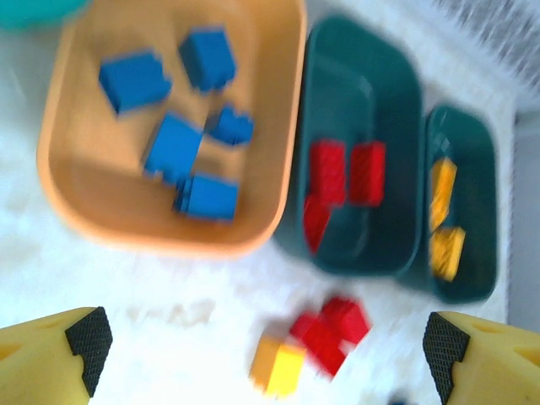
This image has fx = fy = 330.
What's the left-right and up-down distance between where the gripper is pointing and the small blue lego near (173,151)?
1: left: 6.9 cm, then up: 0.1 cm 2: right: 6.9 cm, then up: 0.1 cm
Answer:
1: left: 6.9 cm, then up: 0.1 cm
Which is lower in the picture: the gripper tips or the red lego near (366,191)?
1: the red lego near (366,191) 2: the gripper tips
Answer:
2: the gripper tips
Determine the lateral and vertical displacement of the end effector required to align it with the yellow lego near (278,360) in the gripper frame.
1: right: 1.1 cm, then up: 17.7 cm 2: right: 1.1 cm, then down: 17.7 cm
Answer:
2: right: 1.1 cm, then down: 17.7 cm
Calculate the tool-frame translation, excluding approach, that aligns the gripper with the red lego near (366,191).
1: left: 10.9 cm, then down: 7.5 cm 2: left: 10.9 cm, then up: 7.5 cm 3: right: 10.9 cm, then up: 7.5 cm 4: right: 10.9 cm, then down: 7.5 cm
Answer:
4: right: 10.9 cm, then down: 7.5 cm
